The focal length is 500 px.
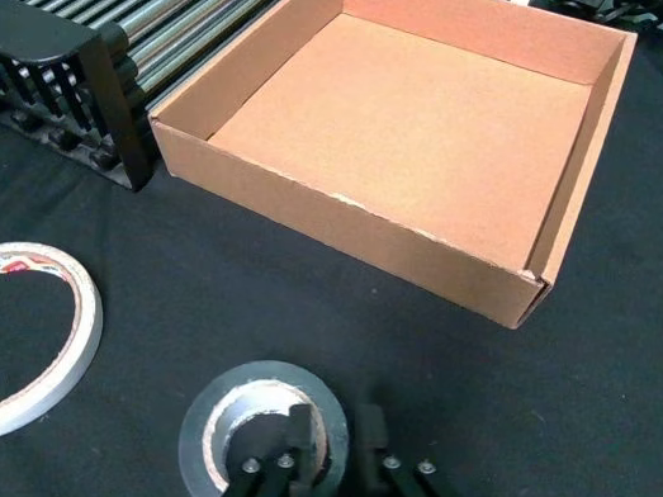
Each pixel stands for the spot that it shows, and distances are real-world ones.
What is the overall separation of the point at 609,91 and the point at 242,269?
8.24 inches

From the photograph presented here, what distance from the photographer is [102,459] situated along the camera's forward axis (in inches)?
7.39

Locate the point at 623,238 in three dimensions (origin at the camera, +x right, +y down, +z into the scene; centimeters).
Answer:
(14.9, -0.5, 25.8)

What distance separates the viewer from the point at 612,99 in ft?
0.854

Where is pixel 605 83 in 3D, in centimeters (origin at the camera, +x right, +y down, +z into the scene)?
(15.4, -9.3, 28.7)

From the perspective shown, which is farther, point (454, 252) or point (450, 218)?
point (450, 218)

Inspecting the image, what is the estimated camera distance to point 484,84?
0.330 metres

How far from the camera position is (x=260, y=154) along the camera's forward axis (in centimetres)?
28.9

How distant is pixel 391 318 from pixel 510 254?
0.071m

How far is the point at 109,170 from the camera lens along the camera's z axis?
27.6cm

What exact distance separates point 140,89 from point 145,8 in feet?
0.441

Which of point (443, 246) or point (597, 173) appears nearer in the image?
point (443, 246)

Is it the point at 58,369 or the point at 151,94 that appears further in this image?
the point at 151,94

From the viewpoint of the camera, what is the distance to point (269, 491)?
0.465 feet

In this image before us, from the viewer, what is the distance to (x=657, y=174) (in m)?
0.286

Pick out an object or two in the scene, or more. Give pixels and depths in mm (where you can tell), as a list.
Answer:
- silver tape (204, 429): 186 mm
- brown box (346, 230): 232 mm
- ring (76, 336)

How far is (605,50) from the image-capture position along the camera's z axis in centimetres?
30.9

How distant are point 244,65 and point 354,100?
2.79 inches
